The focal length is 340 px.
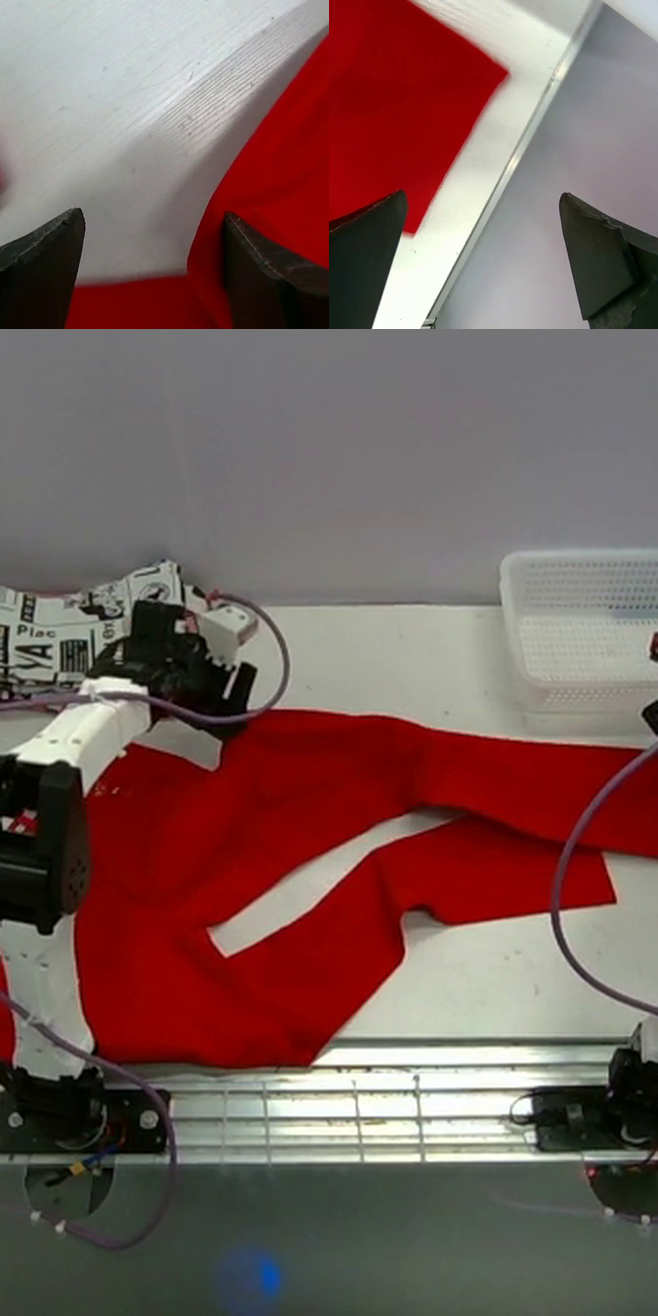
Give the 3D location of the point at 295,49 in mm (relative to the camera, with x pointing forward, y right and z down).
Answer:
(220, 83, -73)

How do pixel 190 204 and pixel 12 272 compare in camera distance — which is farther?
pixel 190 204

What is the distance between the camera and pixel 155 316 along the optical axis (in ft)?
0.71

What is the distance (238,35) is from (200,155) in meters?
0.08

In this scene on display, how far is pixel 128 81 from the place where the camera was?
0.724 ft

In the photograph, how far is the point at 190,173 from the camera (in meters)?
0.22

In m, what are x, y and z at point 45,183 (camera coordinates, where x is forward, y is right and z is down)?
(0.223, -0.078, 0.013)

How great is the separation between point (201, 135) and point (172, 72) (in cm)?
4.4

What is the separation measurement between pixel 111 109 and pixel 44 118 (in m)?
0.04

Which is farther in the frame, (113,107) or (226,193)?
(113,107)

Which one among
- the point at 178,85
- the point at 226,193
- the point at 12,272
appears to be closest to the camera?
the point at 12,272

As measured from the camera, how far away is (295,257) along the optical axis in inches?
3.58

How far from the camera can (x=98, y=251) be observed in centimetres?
22.4

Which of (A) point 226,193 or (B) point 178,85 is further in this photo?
(B) point 178,85

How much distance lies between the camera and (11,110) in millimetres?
221

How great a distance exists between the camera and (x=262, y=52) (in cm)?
22.0

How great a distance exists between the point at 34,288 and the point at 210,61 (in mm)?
174

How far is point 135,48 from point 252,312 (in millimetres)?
177

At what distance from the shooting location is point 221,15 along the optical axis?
8.64 inches

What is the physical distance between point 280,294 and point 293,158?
134mm

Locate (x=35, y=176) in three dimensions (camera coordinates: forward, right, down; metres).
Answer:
(0.223, -0.084, 0.008)

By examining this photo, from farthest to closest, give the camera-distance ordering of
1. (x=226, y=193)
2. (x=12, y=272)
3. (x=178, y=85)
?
1. (x=178, y=85)
2. (x=226, y=193)
3. (x=12, y=272)

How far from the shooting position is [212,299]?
159 mm
